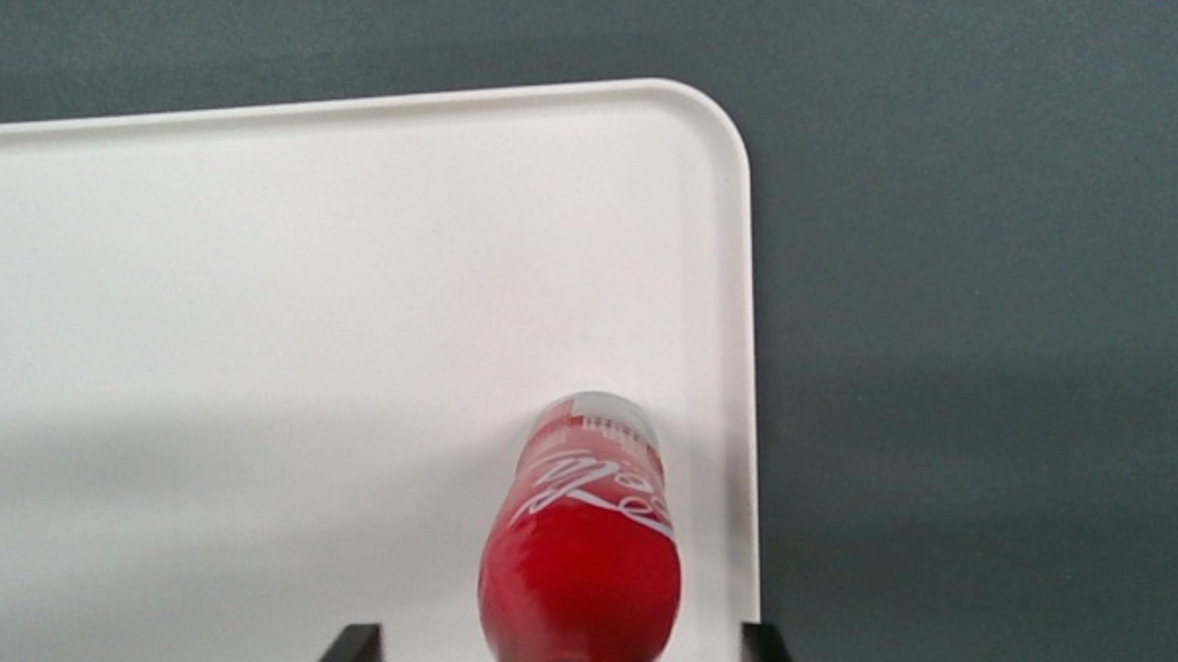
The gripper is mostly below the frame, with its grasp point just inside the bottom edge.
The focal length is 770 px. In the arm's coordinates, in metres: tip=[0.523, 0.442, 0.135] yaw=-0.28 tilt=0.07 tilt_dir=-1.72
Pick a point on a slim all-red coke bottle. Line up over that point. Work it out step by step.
Slim all-red coke bottle: at (574, 587)
Spot straight below the gripper: (552, 651)
Offset right in the picture ~ 0.005 m
Offset up in the picture ~ 0.009 m
Picture right, in the arm's axes = (cos(yaw), sin(yaw)) = (cos(-0.28), sin(-0.28)) = (0.961, -0.276)
Picture up, in the arm's axes = (-sin(yaw), cos(yaw)) = (0.276, 0.961)
Move = offset right * picture right + offset up * picture up = 0.005 * (0.961, -0.276) + 0.009 * (0.276, 0.961) = (0.007, 0.007) m
Goal = tip + move = (0.523, 0.442) + (0.007, 0.007) = (0.530, 0.449) m
Distance to move = sqrt(0.007**2 + 0.007**2) = 0.010 m
Already lined up (within 0.02 m)? 0.010 < 0.02, so yes
